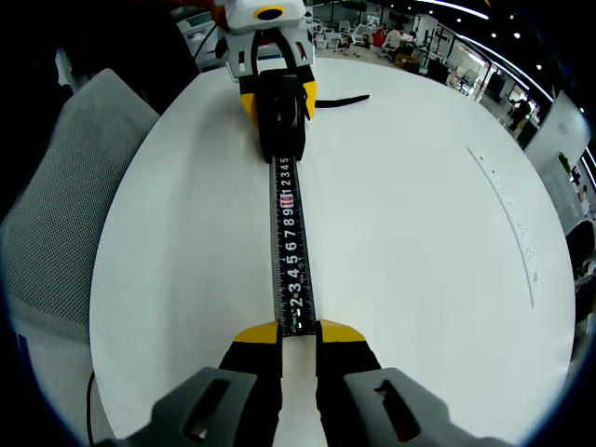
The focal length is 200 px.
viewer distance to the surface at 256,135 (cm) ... 21.6
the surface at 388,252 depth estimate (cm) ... 15.1
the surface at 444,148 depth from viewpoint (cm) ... 22.8
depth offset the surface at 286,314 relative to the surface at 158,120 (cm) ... -14.8
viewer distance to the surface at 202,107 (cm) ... 26.5
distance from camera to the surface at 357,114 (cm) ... 24.8
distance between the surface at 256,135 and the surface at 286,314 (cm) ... 20.2
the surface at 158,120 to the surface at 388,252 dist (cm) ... 43.3
